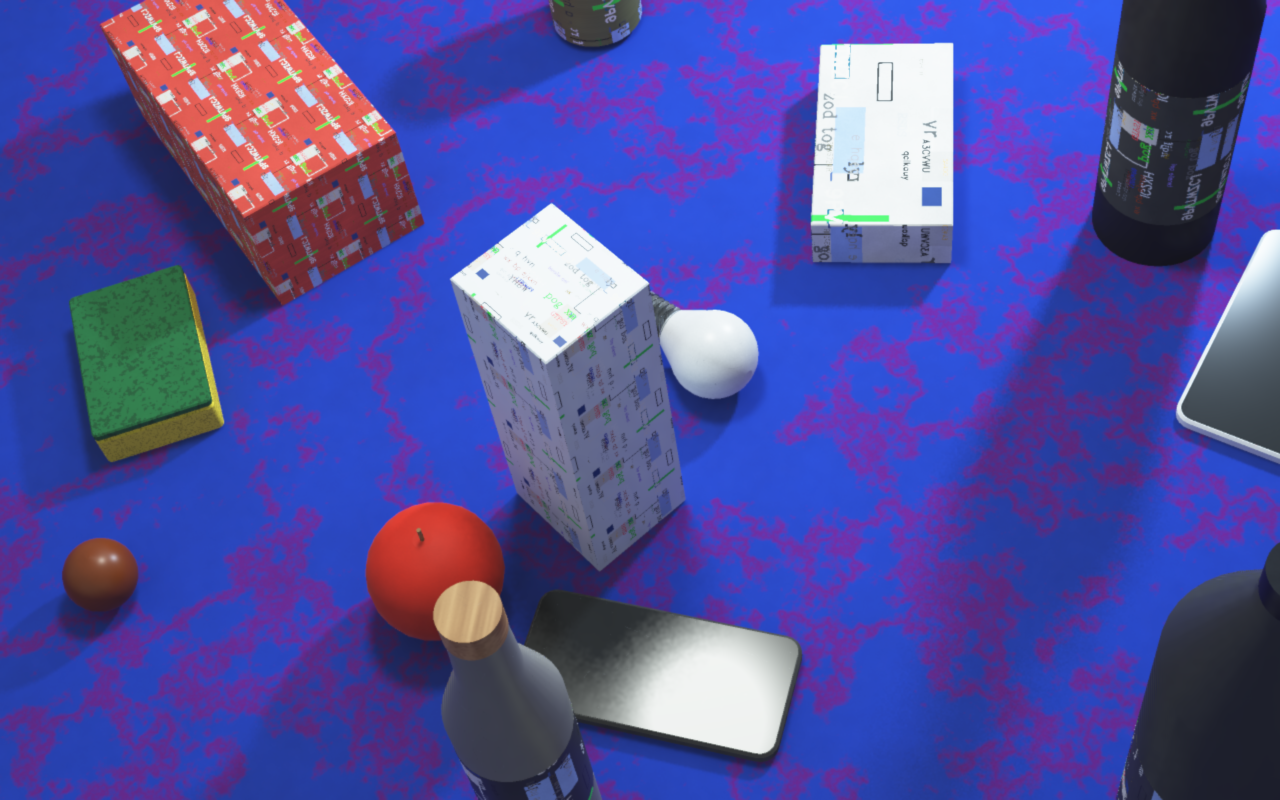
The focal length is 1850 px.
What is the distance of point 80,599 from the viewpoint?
1060 mm

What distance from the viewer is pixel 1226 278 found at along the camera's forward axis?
113.4 centimetres

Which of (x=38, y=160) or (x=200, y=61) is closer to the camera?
(x=200, y=61)

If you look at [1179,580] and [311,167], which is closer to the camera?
[1179,580]

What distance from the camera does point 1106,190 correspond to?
1123 mm

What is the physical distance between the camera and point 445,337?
1.17 meters

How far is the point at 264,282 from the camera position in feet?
3.98

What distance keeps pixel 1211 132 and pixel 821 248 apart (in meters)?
0.24

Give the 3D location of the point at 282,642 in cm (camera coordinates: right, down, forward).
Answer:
(-20.5, 13.9, 106.2)

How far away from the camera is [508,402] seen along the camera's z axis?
0.99 metres

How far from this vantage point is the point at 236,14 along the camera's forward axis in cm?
122.9

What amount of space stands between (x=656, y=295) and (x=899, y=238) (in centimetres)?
15.6

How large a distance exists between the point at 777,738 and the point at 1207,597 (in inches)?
12.24

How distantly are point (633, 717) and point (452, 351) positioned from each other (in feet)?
0.93

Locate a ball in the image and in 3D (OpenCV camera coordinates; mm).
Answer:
(100, 574), at (-308, 100, 1055)

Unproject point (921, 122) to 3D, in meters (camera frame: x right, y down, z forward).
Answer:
(0.180, -0.177, 1.181)

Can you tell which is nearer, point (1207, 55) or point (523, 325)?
point (523, 325)

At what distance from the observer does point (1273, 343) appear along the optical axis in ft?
3.59
